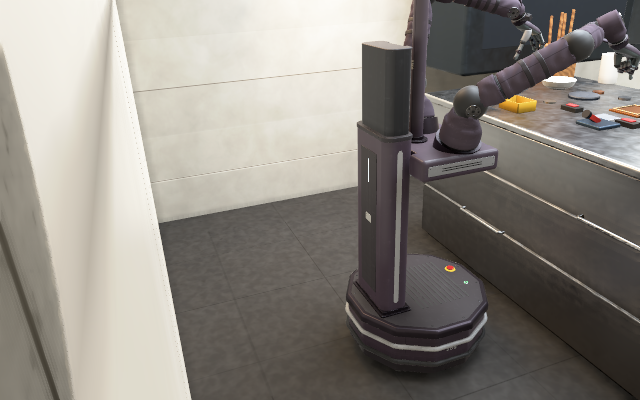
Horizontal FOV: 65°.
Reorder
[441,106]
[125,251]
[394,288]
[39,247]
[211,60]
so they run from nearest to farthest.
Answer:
[125,251], [39,247], [394,288], [441,106], [211,60]

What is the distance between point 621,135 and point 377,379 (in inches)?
54.51

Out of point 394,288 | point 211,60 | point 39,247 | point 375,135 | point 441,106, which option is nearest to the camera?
point 39,247

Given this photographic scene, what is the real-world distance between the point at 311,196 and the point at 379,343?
1.852 m

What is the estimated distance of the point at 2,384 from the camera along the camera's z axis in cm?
24.1

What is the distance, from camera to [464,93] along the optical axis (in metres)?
1.661

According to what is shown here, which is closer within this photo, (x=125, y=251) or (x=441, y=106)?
(x=125, y=251)

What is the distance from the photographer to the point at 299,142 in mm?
3602

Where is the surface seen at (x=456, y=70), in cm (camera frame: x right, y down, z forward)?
(84.7, -80.4, 312.4)

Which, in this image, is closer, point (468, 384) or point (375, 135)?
point (375, 135)

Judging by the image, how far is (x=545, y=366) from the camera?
6.823 ft

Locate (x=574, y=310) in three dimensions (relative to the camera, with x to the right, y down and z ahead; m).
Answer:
(1.055, 0.458, 2.087)

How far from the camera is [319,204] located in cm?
363.0

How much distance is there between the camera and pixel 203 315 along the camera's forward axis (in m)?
2.486

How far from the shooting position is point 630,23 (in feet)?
11.125

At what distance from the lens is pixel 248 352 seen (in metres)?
2.228

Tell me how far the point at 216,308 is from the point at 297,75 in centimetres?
168.5

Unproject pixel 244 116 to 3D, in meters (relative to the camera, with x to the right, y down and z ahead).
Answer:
(-0.508, -0.562, 3.388)

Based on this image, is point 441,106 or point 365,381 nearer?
point 365,381

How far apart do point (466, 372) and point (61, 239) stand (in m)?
2.250

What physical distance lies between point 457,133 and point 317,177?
2.106 metres

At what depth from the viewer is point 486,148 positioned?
1791 mm

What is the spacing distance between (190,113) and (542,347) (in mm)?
2415
